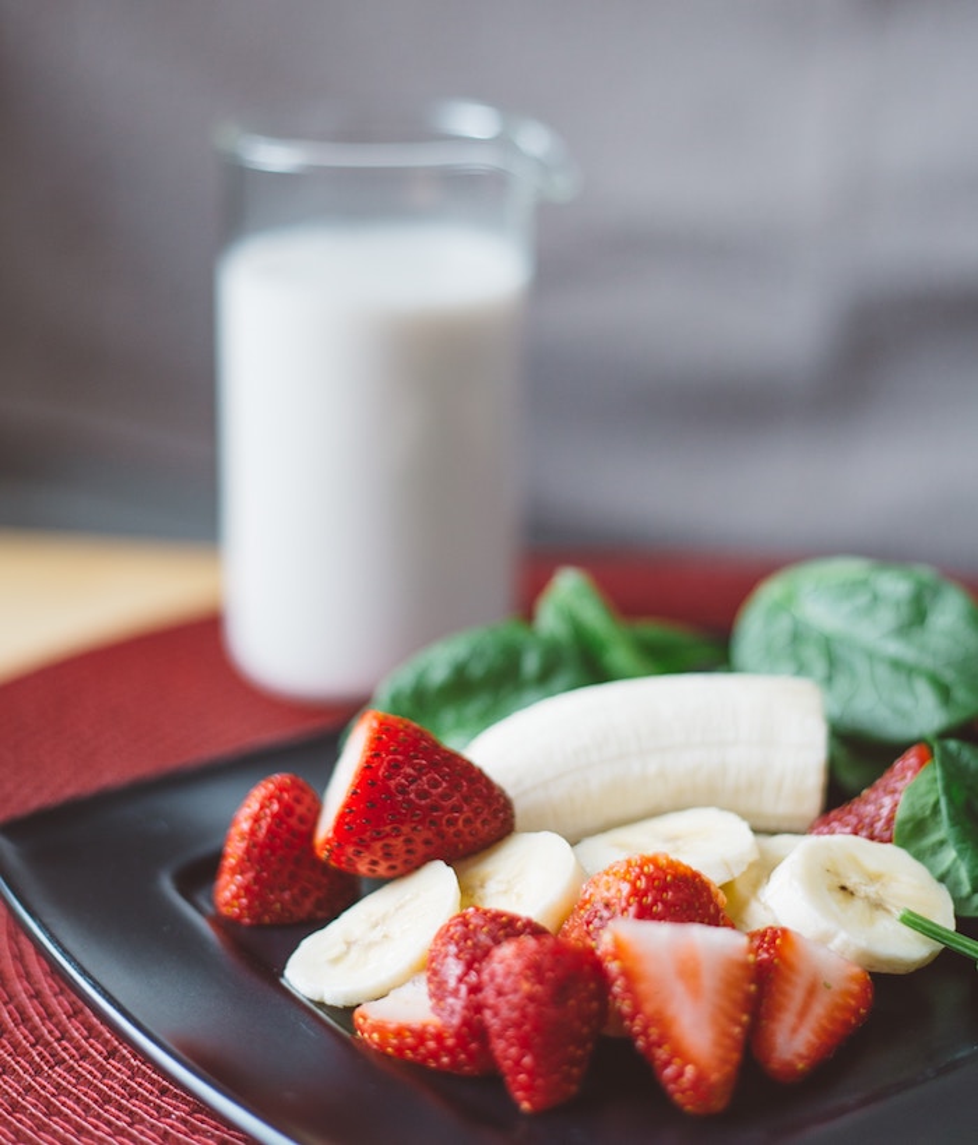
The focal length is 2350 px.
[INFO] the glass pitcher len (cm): 14.7
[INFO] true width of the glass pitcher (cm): 7.5
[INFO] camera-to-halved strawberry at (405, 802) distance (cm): 44.8
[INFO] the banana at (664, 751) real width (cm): 2.7
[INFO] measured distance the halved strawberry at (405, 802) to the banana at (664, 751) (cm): 6.2
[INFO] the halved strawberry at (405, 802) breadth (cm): 2.9
